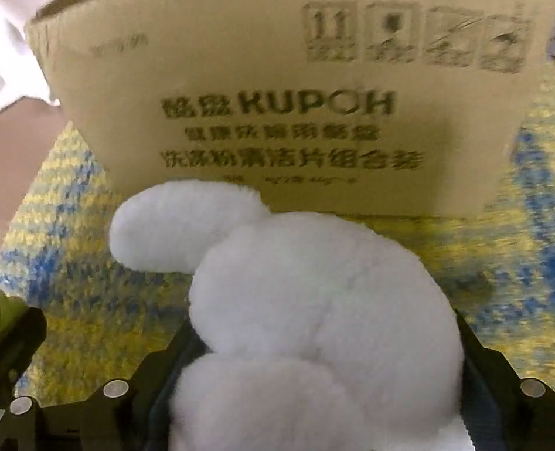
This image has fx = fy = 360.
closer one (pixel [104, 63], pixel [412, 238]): pixel [104, 63]
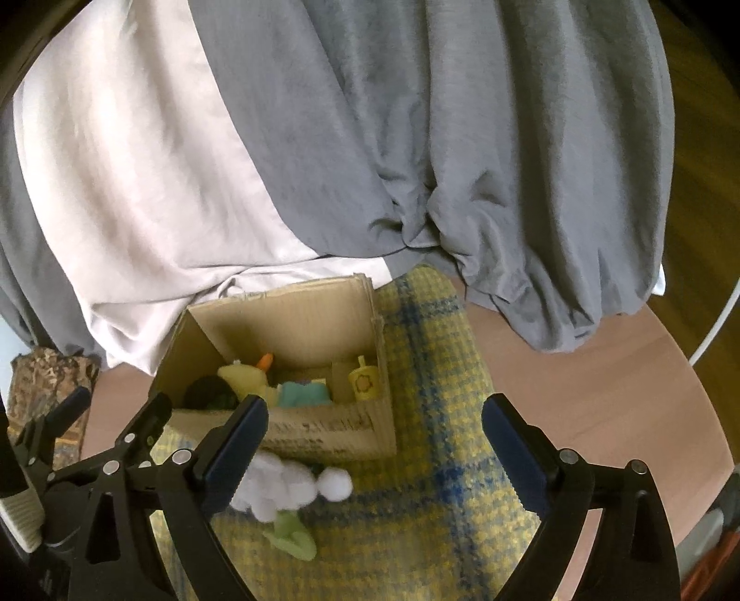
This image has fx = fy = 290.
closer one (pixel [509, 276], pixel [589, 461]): pixel [589, 461]
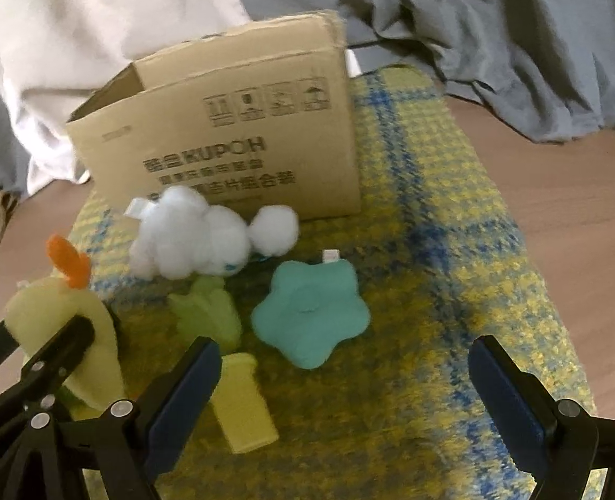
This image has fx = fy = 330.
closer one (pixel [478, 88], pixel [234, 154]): pixel [234, 154]
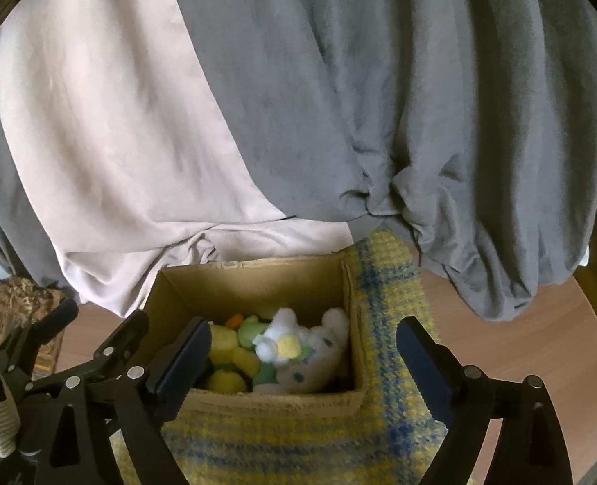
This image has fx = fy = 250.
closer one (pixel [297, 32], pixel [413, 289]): pixel [297, 32]
